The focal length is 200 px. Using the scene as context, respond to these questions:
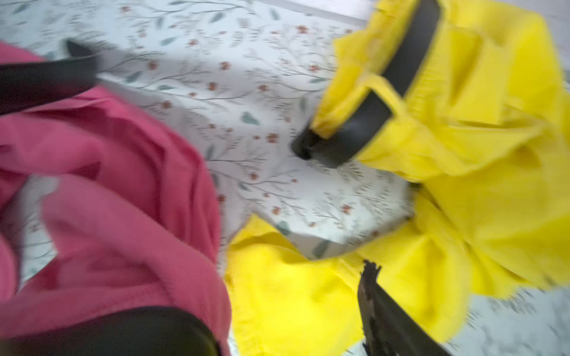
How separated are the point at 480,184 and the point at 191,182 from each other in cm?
33.6

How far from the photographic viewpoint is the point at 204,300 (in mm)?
115

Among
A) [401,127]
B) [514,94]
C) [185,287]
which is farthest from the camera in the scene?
[514,94]

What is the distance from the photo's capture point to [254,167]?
0.291m

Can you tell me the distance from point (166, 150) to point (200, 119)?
0.253 ft

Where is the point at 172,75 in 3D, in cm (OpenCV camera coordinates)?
(-18.0, -14.9, 32.3)

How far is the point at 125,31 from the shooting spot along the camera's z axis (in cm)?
34.1

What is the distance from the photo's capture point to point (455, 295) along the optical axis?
220 mm

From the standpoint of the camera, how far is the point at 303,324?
0.732ft

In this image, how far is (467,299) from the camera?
0.227m

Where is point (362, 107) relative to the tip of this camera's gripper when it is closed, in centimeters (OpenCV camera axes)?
(7.6, -11.0, 9.6)

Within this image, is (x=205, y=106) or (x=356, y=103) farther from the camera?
(x=205, y=106)

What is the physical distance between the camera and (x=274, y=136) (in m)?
0.302

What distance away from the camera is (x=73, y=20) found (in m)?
0.345

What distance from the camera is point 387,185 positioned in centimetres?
28.8

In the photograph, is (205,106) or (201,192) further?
(205,106)

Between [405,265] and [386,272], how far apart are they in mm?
26

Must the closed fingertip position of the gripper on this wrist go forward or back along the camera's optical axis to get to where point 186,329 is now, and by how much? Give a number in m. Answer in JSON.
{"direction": "back", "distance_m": 0.017}

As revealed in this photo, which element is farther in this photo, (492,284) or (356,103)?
(492,284)

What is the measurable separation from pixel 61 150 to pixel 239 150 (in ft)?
0.661

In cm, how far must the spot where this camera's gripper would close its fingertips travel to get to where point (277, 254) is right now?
14.8

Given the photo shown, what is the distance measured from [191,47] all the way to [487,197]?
1.483 feet

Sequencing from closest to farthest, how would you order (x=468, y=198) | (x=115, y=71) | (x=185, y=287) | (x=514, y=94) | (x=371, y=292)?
(x=371, y=292) < (x=185, y=287) < (x=468, y=198) < (x=514, y=94) < (x=115, y=71)

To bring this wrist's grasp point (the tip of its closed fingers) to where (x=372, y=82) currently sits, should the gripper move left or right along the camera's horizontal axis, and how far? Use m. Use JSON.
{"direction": "right", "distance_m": 0.081}

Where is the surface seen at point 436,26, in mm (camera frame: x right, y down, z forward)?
(159, -142, 205)

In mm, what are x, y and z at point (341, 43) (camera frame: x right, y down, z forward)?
(93, -193, 314)

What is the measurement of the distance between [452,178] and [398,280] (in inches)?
5.12
